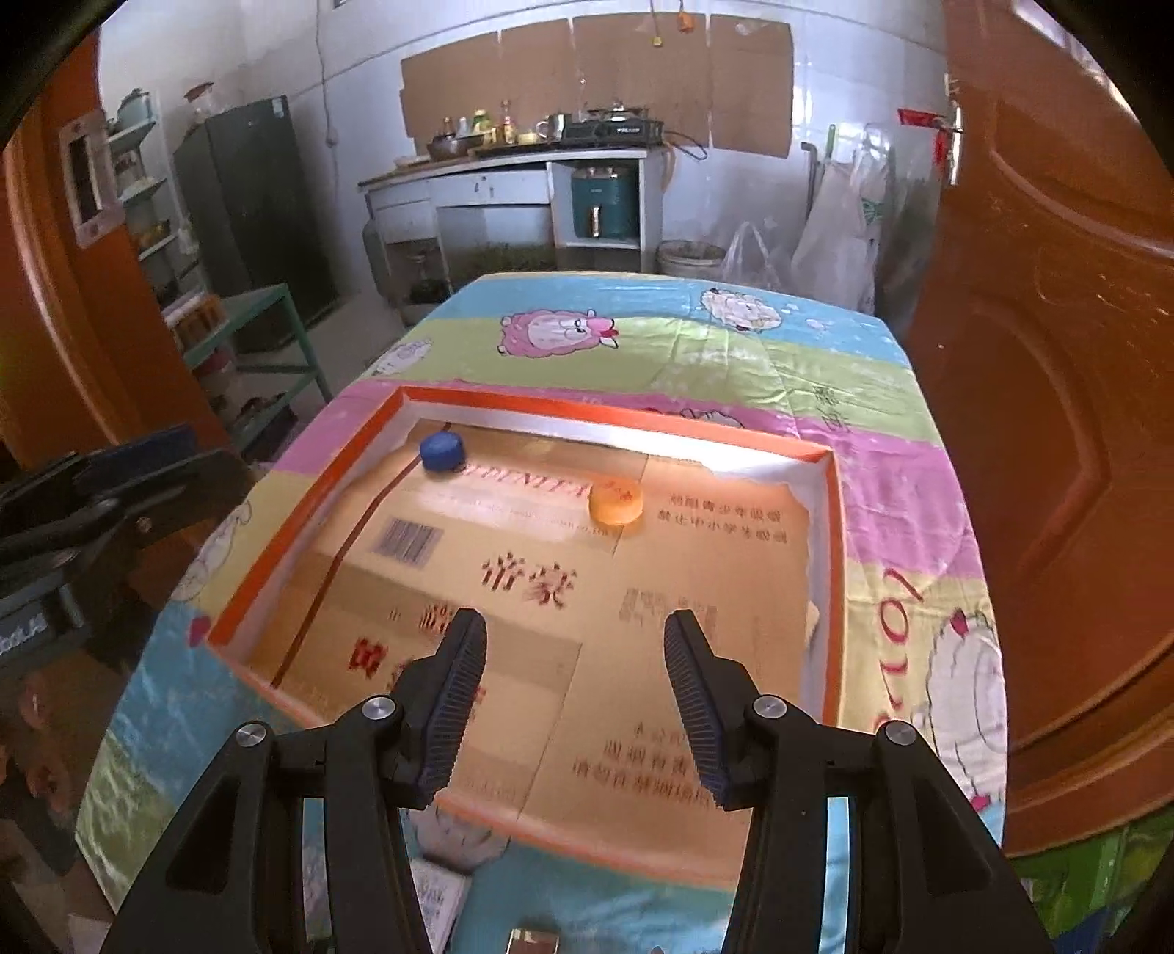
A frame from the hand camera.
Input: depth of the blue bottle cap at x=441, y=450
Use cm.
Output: 28.4 cm
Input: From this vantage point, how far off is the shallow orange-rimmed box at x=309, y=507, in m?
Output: 0.248 m
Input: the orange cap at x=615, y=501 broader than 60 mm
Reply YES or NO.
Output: NO
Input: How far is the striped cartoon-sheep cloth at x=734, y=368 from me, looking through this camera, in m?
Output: 0.353 m
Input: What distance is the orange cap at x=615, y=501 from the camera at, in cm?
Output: 24.1 cm
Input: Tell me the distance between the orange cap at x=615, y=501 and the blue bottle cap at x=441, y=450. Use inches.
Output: 4.8 in
